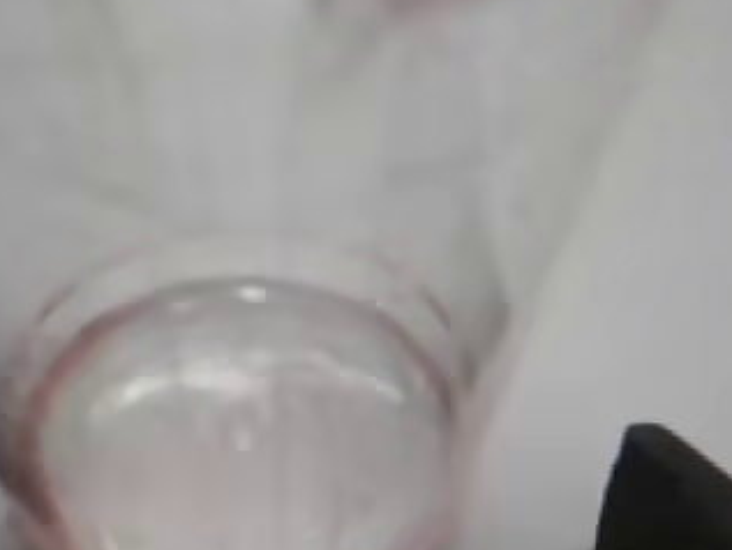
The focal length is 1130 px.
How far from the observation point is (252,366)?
0.466ft

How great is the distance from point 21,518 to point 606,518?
2.56 inches

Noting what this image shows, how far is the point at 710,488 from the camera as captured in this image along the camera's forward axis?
4.22 inches

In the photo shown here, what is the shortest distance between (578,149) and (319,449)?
0.218 feet

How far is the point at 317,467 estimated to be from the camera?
0.132 meters

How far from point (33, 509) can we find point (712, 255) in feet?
0.310

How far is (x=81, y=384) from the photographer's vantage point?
14.1cm

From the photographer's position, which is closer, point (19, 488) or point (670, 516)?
point (670, 516)

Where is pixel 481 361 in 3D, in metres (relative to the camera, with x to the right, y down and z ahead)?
(0.015, 0.011, 0.145)

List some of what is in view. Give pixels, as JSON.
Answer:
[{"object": "clear plastic cup", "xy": [285, 481]}]

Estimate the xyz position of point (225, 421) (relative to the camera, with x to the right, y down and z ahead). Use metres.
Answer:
(-0.017, 0.018, 0.136)

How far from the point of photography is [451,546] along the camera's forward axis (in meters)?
0.126

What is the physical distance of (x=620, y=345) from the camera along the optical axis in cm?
14.6

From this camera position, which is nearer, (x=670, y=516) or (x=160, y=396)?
(x=670, y=516)

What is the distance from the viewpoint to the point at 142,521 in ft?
0.417

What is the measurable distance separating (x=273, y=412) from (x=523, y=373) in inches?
1.25

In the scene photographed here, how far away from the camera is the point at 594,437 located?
0.137 meters
